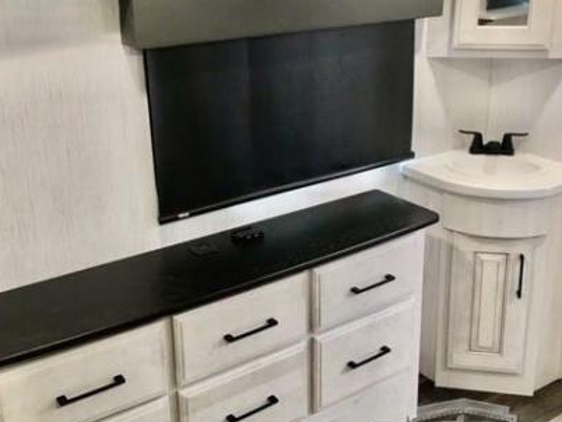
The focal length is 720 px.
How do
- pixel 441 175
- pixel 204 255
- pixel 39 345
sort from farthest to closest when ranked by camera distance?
pixel 441 175
pixel 204 255
pixel 39 345

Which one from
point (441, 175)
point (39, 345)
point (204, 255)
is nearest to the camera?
point (39, 345)

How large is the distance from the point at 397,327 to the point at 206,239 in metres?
0.72

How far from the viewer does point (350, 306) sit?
2317 millimetres

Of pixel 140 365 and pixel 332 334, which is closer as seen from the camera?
pixel 140 365

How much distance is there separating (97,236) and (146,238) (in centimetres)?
16

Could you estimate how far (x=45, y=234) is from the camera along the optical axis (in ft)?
6.65

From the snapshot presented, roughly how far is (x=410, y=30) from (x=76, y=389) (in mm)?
1645

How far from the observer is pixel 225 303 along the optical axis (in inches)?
79.9

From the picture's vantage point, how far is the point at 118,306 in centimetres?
193

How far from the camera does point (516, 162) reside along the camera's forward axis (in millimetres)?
2765

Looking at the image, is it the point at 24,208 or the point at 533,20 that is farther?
the point at 533,20

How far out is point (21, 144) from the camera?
191 cm

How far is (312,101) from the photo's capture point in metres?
2.40

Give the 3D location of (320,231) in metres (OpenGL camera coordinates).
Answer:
(0.13, -0.07, -2.38)

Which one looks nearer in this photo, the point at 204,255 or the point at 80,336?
the point at 80,336

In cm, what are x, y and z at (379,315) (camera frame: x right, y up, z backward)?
(33, -34, -241)

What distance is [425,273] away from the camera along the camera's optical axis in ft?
9.06

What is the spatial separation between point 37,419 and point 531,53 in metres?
2.02

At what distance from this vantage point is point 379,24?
8.09 ft

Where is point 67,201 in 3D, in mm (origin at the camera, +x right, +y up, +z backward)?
(-606, 26, -2031)

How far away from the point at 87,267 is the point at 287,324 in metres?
0.62

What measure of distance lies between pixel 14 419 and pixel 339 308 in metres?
1.00
